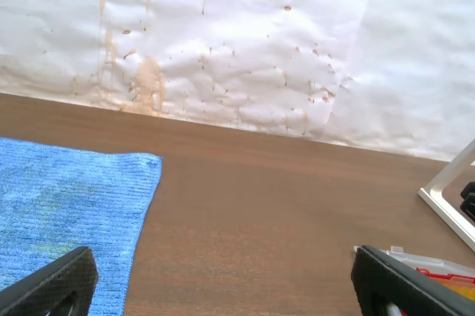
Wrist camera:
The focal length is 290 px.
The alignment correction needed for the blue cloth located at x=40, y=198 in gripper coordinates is 23 centimeters left and 12 centimeters down.
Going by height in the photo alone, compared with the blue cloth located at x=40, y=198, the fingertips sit lower.
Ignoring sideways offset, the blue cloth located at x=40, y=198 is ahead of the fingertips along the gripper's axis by 20 centimeters.
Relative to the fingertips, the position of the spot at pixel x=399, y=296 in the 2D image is lower.
